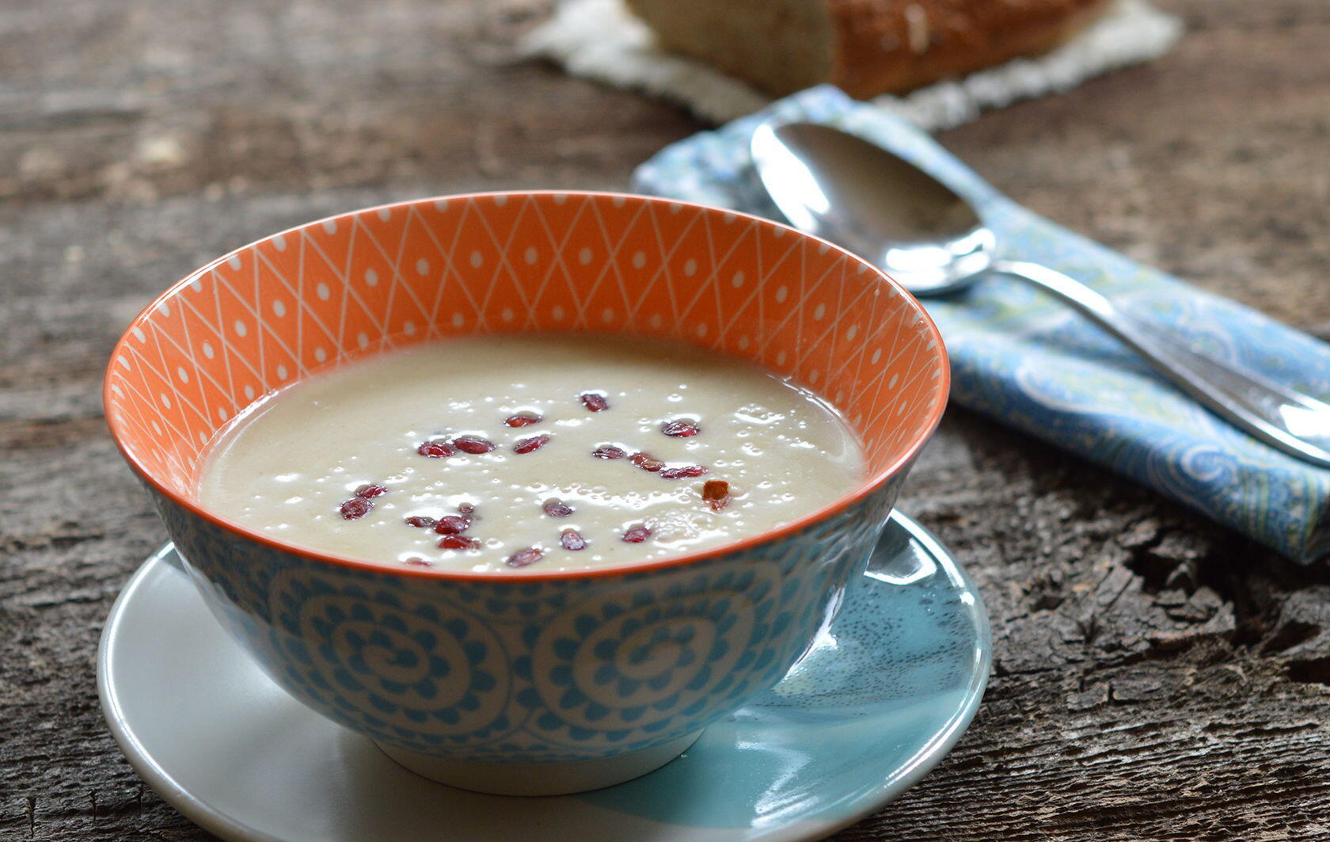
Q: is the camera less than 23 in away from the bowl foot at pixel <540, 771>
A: yes
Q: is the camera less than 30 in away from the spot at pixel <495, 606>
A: yes
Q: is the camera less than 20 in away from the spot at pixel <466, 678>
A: yes
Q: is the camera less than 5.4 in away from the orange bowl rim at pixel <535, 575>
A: no
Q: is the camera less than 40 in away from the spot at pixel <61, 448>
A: yes
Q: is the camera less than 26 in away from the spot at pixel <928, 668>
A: yes
